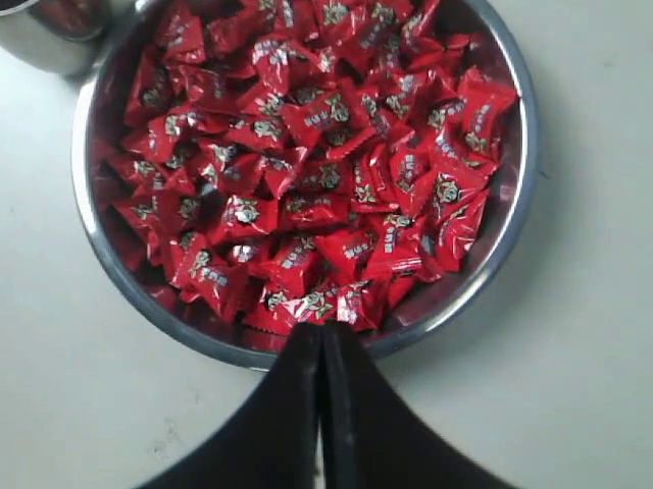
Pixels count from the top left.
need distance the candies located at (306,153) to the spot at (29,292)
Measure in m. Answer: 0.179 metres.
